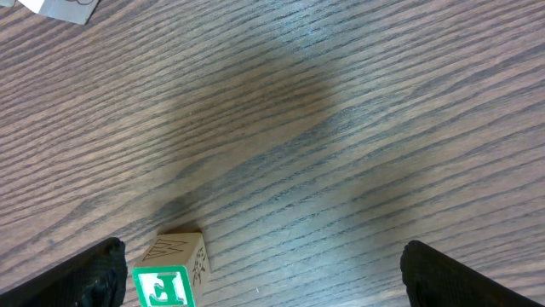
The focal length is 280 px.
- Find the real distance, not the image one, between the spot at (191, 159) and the spot at (447, 141).
(A) 7.1 centimeters (B) 5.0 centimeters (C) 9.9 centimeters (D) 14.0 centimeters
- (D) 14.0 centimeters
- Measured from the camera, is the spot at (449, 243) farther than the spot at (47, 20)?
(A) No (B) Yes
- (B) Yes
- Estimate the camera's range to the spot at (35, 47).
(A) 7.2 centimeters (B) 1.8 centimeters (C) 14.3 centimeters (D) 3.6 centimeters
- (C) 14.3 centimeters
- How far would I have to move to get from the spot at (35, 47) to the spot at (524, 256) in a straight line?
(A) 46.9 centimeters (B) 29.7 centimeters (C) 74.1 centimeters
- (B) 29.7 centimeters
- Distance from the spot at (47, 20) to the spot at (542, 199)?
(A) 125.4 centimeters (B) 59.3 centimeters (C) 265.3 centimeters (D) 28.0 centimeters
- (D) 28.0 centimeters
- What's the z-distance of the spot at (524, 256) from the camera?
(A) 29.7 centimeters (B) 16.1 centimeters
- (B) 16.1 centimeters
- Is the separation between the spot at (447, 141) and the camera under 40 centimeters?
(A) Yes (B) No
- (A) Yes
